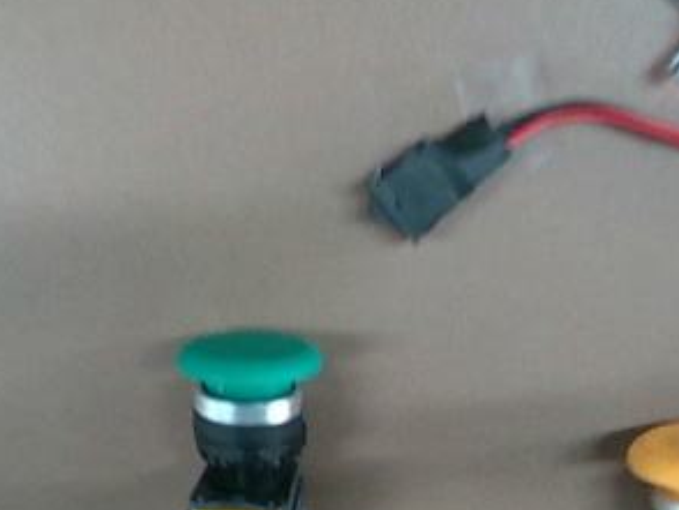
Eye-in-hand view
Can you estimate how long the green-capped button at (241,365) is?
About 0.037 m

